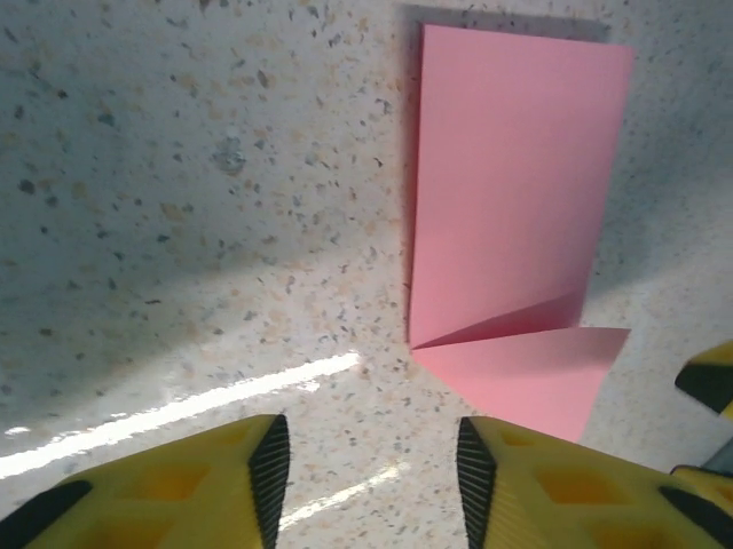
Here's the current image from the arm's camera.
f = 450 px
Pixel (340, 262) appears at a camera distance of 13.0 cm.
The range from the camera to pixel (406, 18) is 12.2 cm.
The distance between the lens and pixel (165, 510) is 5.7 cm.
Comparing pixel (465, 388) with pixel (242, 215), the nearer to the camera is pixel (242, 215).
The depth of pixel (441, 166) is 14.2 cm.
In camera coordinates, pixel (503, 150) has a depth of 15.5 cm.
